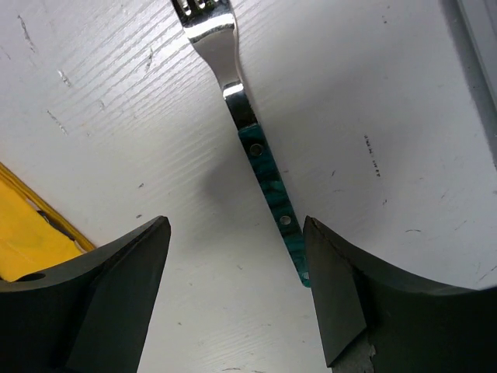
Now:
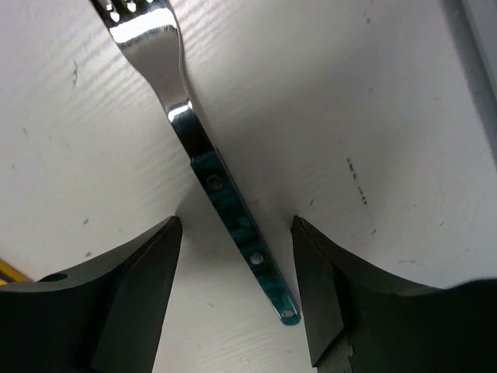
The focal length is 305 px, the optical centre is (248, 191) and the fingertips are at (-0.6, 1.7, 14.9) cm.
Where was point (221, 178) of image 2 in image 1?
[262, 145]
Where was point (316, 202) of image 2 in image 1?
[337, 173]
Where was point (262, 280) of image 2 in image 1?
[288, 241]
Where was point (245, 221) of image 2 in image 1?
[277, 185]
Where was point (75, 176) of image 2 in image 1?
[138, 145]
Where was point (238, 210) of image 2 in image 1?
[272, 175]
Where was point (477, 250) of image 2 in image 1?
[475, 222]
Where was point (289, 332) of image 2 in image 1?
[307, 295]
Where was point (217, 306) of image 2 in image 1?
[245, 268]
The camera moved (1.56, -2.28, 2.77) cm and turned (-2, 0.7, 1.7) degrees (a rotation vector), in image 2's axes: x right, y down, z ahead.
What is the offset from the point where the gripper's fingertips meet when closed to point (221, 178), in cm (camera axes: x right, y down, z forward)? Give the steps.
In image 1: (262, 145)
Lens distortion: small
With the camera's turn undone = (262, 145) rotated by (2, -0.7, -1.7) degrees = (257, 134)
Parallax in y = 134 - 178 = -44 px
Pixels from centre = 134 - 191 = -57 px
Depth = (focal length × move down - pixels from centre × move ahead) / parallax = (305 × (-2.28) - (-57) × 2.77) / (-44) = (-695.4 - (-157.89)) / (-44) = -537.51 / (-44) = 12.2 cm
Right of the camera = (x - centre x) × depth / focal length = (221 - 248) × 12.2 / 305 = -1.1 cm
Down from the camera = (y - centre y) × depth / focal length = (178 - 191) × 12.2 / 305 = -0.5 cm
Offset = (right, down, depth) - fingertips = (-1.1, -0.5, 12.2) - (-0.6, 1.7, 14.9) = (-0.5, -2.2, -2.7) cm
Between the fingers? no
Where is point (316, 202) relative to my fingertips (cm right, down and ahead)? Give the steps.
In image 1: (337, 173)
Lens distortion: small
With the camera's turn undone = (337, 173) rotated by (2, -0.7, -1.7) degrees = (332, 160)
Parallax in y = 160 - 202 = -42 px
Pixels from centre = 160 - 191 = -31 px
Depth = (focal length × move down - pixels from centre × move ahead) / parallax = (305 × (-2.28) - (-31) × 2.77) / (-42) = (-695.4 - (-85.87)) / (-42) = -609.53 / (-42) = 14.5 cm
Right of the camera = (x - centre x) × depth / focal length = (316 - 248) × 14.5 / 305 = 3.2 cm
Down from the camera = (y - centre y) × depth / focal length = (202 - 191) × 14.5 / 305 = 0.5 cm
Offset = (right, down, depth) - fingertips = (3.2, 0.5, 14.5) - (-0.6, 1.7, 14.9) = (3.8, -1.2, -0.4) cm
Between the fingers? maybe
